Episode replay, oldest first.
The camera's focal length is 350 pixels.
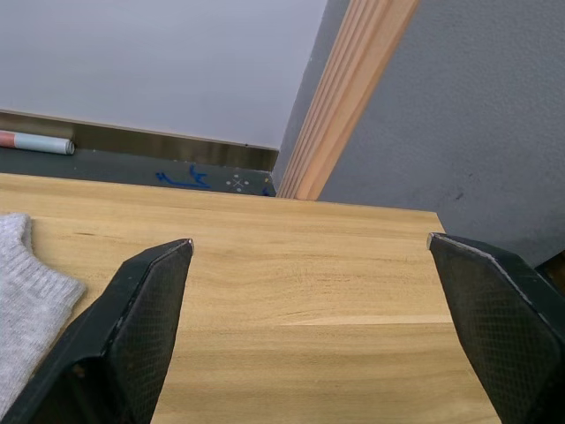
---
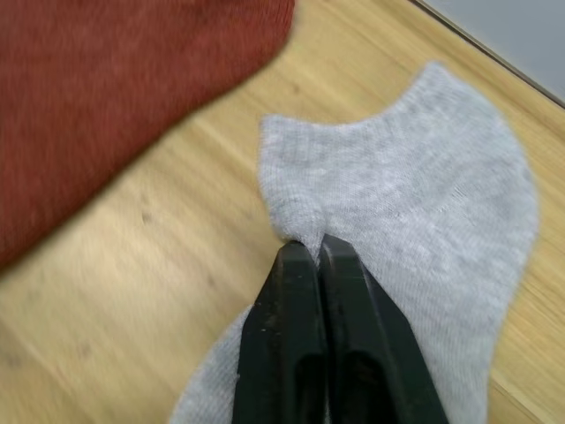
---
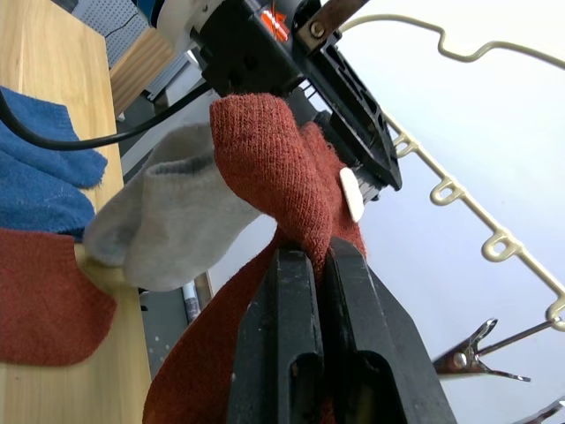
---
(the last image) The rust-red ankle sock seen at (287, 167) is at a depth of 90 mm.
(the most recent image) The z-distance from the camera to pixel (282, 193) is 88 mm.
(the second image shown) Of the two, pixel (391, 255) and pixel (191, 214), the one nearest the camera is pixel (391, 255).
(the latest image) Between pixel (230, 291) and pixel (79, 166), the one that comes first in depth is pixel (230, 291).
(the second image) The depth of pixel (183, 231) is 122 mm.
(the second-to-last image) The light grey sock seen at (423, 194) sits 115 mm from the camera.
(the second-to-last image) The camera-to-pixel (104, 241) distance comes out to 118 mm.
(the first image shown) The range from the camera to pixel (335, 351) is 201 mm.
